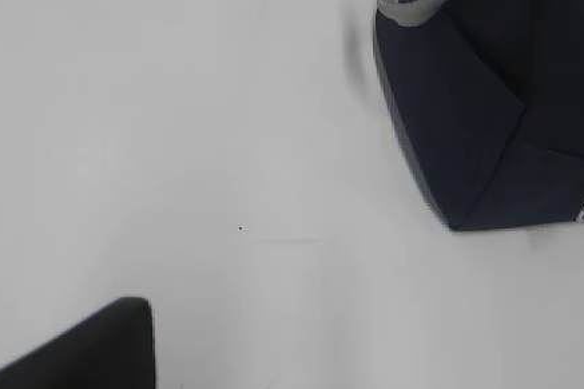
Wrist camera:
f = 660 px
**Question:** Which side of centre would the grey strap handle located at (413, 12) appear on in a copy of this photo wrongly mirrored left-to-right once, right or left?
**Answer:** Left.

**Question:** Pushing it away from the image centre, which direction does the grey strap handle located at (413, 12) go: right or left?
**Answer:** Right.

